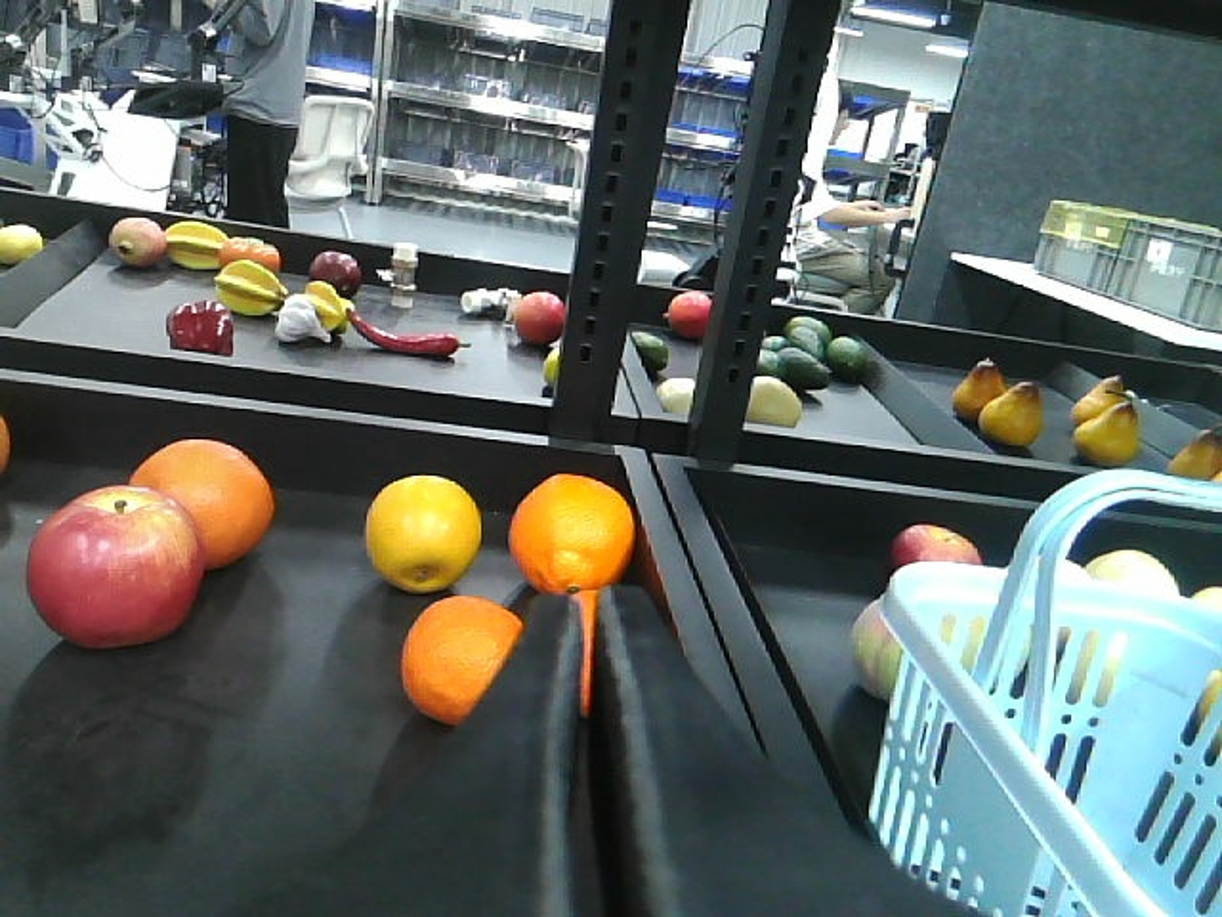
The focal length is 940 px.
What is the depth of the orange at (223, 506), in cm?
64.1
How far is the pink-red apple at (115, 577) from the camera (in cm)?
55.8
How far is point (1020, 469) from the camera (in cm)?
97.6
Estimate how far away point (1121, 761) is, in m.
0.534
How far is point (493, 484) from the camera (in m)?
0.832
